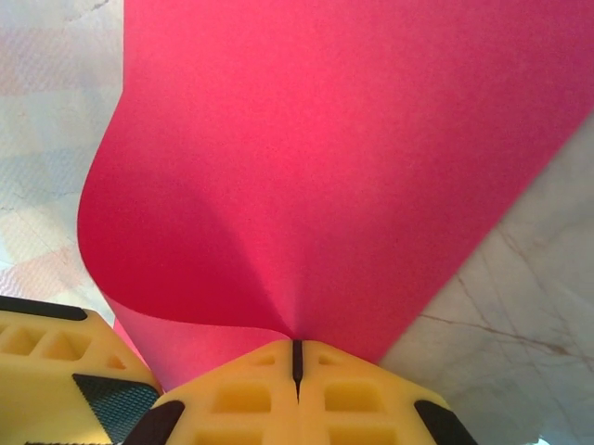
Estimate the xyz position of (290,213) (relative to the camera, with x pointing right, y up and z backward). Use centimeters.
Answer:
(0.0, 0.2, -8.0)

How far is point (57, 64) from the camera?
121 millimetres

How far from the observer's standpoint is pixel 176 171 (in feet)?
0.328

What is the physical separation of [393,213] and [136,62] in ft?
0.252

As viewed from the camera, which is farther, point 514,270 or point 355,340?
point 355,340

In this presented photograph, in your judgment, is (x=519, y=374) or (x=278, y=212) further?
(x=278, y=212)

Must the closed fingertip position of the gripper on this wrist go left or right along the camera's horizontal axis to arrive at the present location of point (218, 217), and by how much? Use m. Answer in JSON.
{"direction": "left", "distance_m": 0.021}

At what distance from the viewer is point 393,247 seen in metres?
0.068

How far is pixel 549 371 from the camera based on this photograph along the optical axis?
0.058m

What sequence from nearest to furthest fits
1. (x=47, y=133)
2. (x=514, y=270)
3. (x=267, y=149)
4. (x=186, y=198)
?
(x=514, y=270) < (x=267, y=149) < (x=186, y=198) < (x=47, y=133)

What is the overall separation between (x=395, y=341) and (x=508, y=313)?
0.023 meters

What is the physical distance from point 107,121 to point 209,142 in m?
0.049

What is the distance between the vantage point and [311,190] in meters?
0.075

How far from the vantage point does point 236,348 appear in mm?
112

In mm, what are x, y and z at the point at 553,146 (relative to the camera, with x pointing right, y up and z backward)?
(34, 10, -48)

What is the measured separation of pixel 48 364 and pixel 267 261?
0.065 metres

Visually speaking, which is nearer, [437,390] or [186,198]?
[437,390]

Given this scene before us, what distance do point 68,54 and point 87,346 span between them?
9.1 centimetres

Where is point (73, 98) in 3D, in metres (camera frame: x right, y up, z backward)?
(-0.074, 0.043, -0.123)

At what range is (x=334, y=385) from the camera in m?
0.070

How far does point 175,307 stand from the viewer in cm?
12.8

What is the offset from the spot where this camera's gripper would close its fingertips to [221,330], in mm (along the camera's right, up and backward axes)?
(-24, 2, -21)

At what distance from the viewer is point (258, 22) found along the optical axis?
68 mm

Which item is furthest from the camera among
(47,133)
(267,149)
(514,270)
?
(47,133)

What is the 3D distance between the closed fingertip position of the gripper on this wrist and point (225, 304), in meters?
0.029

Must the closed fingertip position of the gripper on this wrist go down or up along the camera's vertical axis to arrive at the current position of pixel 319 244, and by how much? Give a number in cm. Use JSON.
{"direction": "up", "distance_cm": 3.1}

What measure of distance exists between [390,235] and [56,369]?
0.092 meters
